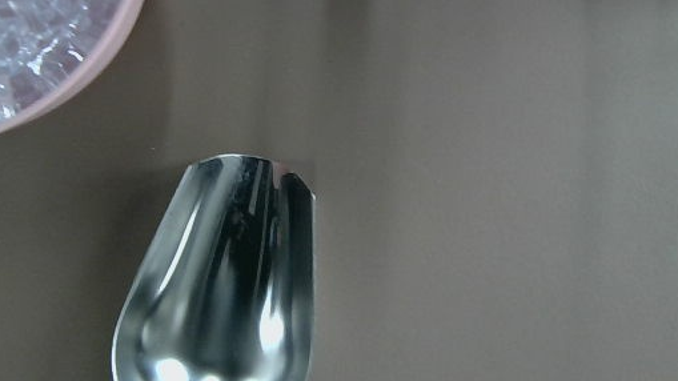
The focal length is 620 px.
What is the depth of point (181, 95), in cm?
35.6
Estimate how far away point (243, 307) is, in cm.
32.1
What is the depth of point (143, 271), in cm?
31.8
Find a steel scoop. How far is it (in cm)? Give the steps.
Location: (212, 339)
Edges: (127, 299), (312, 301)
Size in pixels = √((312 − 127)² + (301 − 299)²) = 185 px
Physical size ≈ 9.5 cm
Depth = focal length × physical size ÷ size in pixels = 620 × 9.5 ÷ 185 = 31.8 cm
